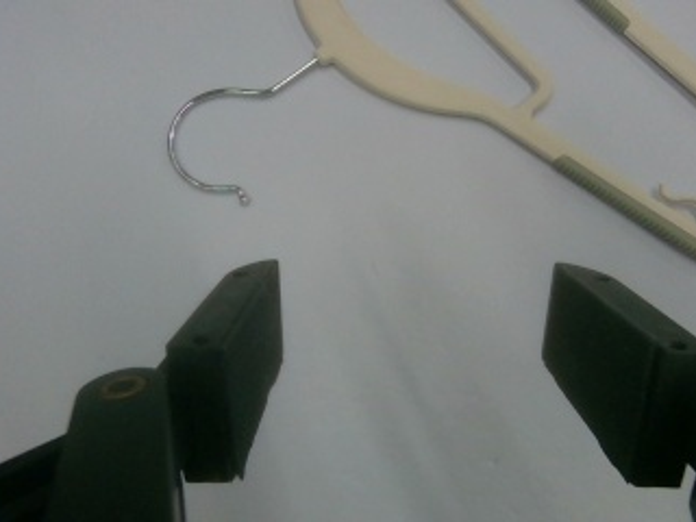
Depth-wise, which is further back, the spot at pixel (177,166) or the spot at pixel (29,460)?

the spot at pixel (177,166)

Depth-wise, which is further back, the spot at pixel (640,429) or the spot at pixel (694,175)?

the spot at pixel (694,175)

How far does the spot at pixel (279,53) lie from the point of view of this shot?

21.0 centimetres

